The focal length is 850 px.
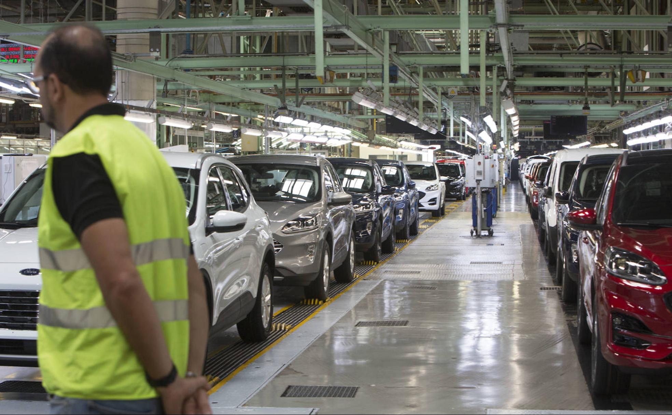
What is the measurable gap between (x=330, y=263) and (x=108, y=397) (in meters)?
8.52

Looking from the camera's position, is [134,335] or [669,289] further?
[669,289]

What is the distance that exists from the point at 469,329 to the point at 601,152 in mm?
5110

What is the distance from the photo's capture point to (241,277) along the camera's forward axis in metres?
6.85

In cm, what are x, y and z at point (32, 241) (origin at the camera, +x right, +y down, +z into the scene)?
(-214, 24, 599)

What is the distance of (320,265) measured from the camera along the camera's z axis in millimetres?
9719

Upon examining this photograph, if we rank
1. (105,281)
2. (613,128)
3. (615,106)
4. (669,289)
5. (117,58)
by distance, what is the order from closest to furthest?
(105,281), (669,289), (117,58), (615,106), (613,128)

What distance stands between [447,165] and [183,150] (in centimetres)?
2273

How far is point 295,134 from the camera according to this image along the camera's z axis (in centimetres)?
3234

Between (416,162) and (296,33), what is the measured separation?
19.1ft

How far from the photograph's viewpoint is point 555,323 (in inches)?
345

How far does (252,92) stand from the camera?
2820 centimetres

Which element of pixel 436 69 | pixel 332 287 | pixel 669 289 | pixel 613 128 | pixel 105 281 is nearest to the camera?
pixel 105 281

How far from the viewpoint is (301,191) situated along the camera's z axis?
34.3ft

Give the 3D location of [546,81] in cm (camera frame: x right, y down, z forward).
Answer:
(675, -403, 2720)

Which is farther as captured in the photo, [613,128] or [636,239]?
[613,128]

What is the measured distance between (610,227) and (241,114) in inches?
1145

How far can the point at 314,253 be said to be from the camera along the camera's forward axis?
9.55 m

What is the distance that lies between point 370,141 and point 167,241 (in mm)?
41727

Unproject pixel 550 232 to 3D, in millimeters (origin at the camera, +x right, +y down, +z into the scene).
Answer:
(3396, 392, 13430)

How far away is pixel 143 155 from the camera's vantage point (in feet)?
6.58

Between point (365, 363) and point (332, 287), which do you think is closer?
point (365, 363)

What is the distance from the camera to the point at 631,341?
16.8ft
